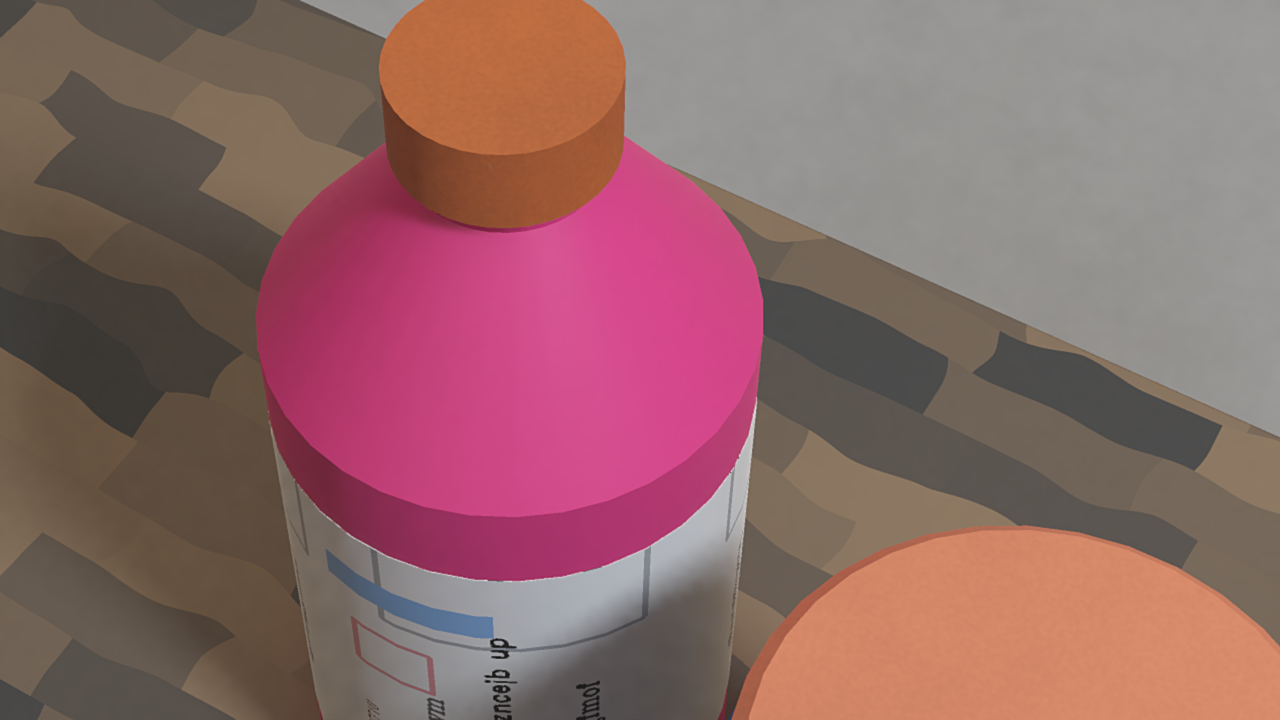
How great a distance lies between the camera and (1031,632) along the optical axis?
276 mm

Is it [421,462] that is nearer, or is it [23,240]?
[421,462]

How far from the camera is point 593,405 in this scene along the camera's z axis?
29.9cm

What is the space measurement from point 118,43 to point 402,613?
0.719 ft

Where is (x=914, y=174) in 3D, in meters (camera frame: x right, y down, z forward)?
(0.199, -0.135, 1.707)

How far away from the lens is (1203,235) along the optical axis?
167.7cm

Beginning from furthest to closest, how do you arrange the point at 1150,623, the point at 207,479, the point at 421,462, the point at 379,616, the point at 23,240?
1. the point at 23,240
2. the point at 207,479
3. the point at 379,616
4. the point at 421,462
5. the point at 1150,623

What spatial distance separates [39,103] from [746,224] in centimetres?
15.0

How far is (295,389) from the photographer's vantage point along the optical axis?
1.015 ft

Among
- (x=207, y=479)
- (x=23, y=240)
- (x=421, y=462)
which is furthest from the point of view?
(x=23, y=240)

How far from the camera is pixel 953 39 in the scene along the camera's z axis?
1.794 meters

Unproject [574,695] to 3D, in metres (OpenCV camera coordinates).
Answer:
(-0.009, 0.048, 0.339)

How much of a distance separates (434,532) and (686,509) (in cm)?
3.5

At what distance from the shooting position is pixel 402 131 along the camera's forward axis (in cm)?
28.2

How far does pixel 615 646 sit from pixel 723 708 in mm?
67

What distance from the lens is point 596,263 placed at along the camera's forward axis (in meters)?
0.296

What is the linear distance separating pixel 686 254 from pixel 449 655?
68mm

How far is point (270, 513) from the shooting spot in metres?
0.429

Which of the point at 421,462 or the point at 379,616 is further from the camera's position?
the point at 379,616

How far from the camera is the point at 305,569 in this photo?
0.343 meters

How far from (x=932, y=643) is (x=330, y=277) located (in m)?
0.092

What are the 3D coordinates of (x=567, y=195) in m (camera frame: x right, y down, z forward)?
(-0.009, -0.020, 0.286)
